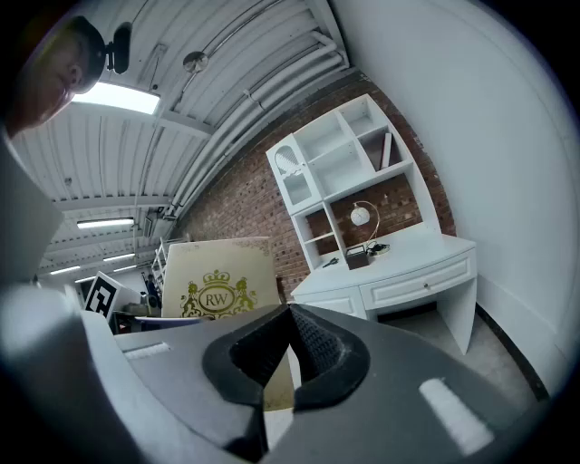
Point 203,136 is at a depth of 1.4 metres.
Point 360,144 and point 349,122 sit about 0.4 metres from each other.
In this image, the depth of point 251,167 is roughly 1.7 metres.
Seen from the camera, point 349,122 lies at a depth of 1.0 metres.
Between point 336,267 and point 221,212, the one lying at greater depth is point 221,212.
